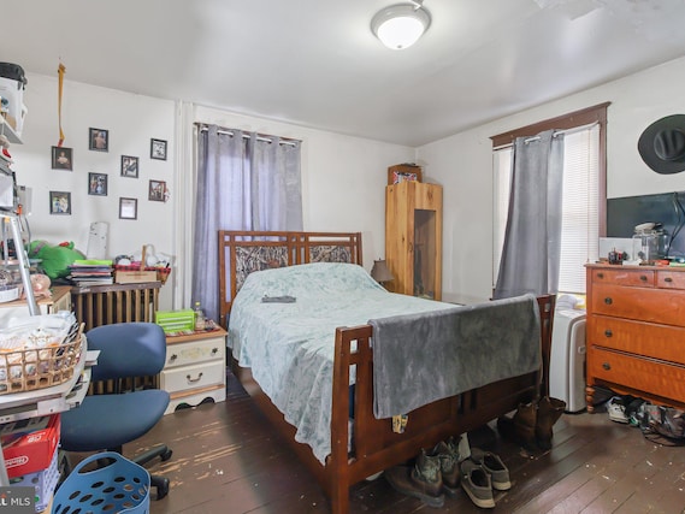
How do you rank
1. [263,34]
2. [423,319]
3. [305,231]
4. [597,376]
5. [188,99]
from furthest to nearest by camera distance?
[305,231], [188,99], [597,376], [263,34], [423,319]

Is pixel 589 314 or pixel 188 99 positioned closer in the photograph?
pixel 589 314

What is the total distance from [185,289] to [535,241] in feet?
10.6

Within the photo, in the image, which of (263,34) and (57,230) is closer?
(263,34)

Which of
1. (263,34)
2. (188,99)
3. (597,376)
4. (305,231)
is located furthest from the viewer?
(305,231)

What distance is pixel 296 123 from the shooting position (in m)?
3.58

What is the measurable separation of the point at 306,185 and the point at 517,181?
2.12 m

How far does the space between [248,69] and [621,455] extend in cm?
344

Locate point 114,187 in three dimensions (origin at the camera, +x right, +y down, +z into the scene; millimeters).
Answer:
(-1899, -582, 2787)

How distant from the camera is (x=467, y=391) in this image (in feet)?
6.01

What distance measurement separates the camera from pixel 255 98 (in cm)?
295

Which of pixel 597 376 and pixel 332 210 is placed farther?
pixel 332 210

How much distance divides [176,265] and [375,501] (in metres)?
2.44

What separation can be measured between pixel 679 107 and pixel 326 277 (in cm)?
293

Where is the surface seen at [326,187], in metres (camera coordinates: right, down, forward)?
(-0.18, -0.80, 3.85)

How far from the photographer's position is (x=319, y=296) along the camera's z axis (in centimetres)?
305

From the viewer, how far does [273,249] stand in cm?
338

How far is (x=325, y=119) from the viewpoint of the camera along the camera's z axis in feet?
11.4

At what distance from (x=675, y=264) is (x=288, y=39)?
2.79m

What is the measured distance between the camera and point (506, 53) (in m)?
2.26

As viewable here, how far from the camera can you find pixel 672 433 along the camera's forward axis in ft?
6.91

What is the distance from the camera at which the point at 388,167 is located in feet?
14.1

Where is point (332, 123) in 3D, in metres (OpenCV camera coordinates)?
(-0.11, -1.42, 3.59)
